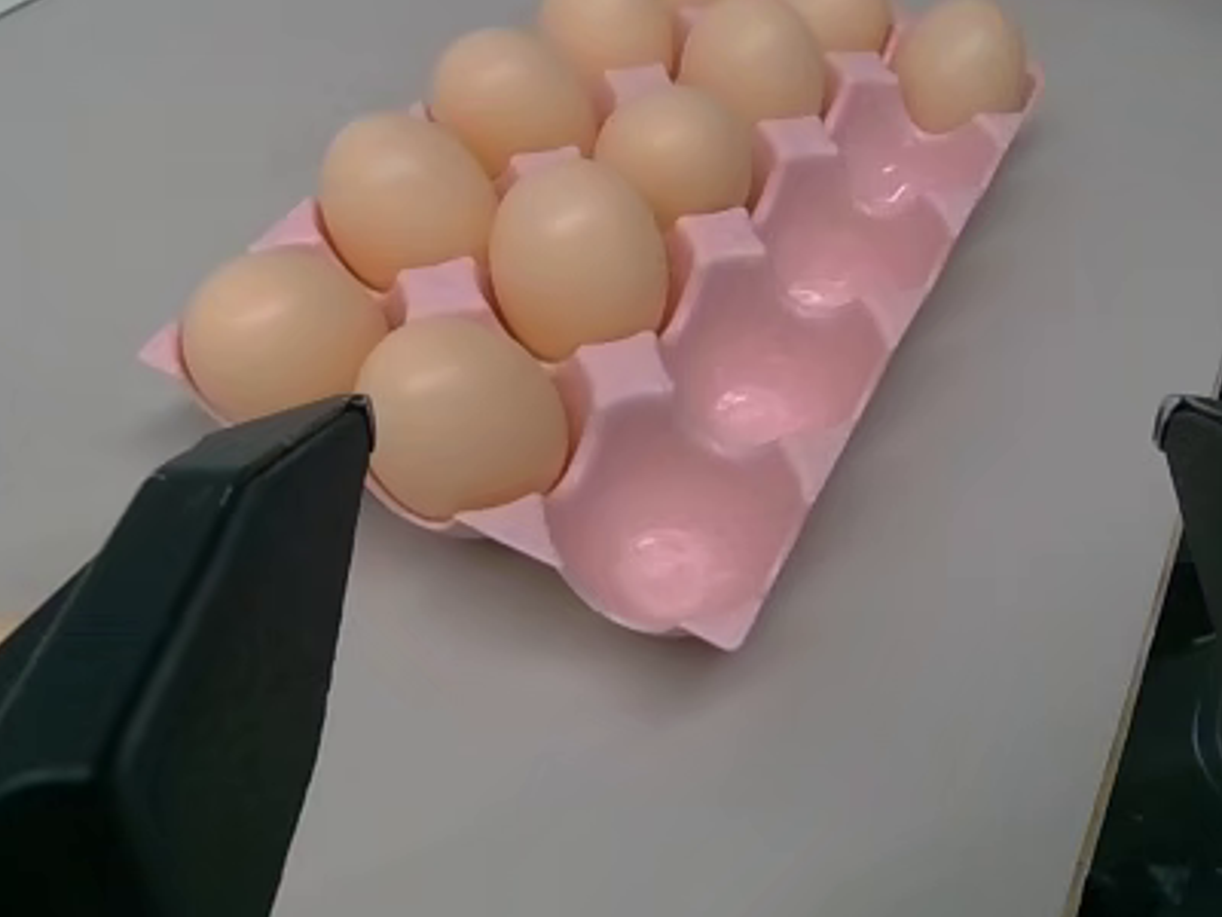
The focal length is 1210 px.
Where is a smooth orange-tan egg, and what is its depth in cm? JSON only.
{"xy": [475, 435], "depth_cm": 22.1}
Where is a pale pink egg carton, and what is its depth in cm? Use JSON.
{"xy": [710, 426], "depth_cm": 26.7}
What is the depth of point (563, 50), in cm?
32.5
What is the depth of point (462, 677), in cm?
22.9
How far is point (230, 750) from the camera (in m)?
0.071
